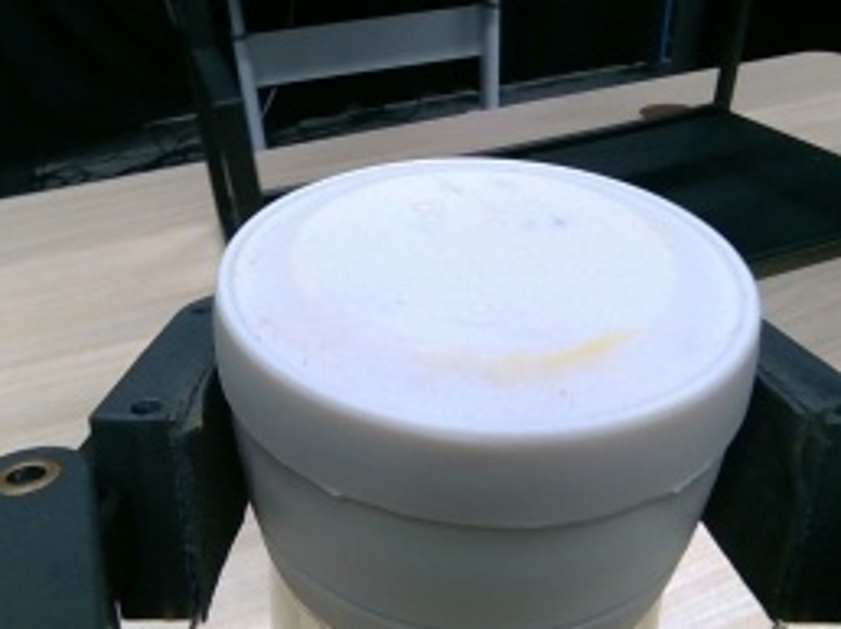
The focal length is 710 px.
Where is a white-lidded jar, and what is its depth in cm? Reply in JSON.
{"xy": [490, 314], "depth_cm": 7.0}
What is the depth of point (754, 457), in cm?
8.0
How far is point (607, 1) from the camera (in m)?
2.372
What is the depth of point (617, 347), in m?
0.066
